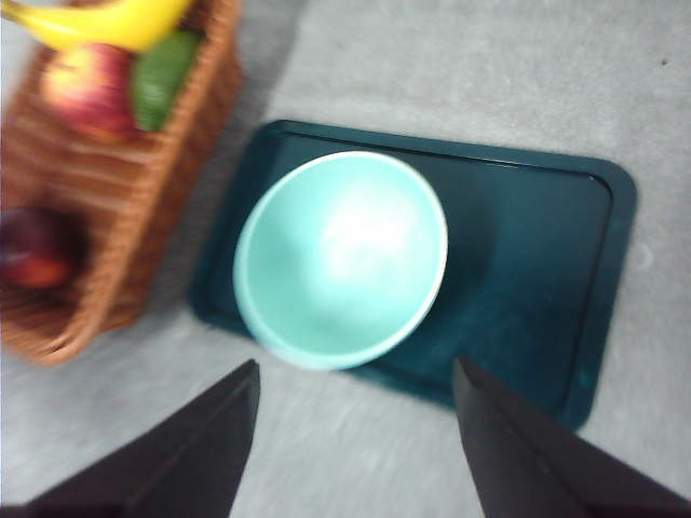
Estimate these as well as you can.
I need to move sideways to line up with the bowl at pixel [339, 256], and the move is 10 millimetres left.
Counting only the direction the gripper points, the bowl is ahead of the jaw tips by 196 millimetres.
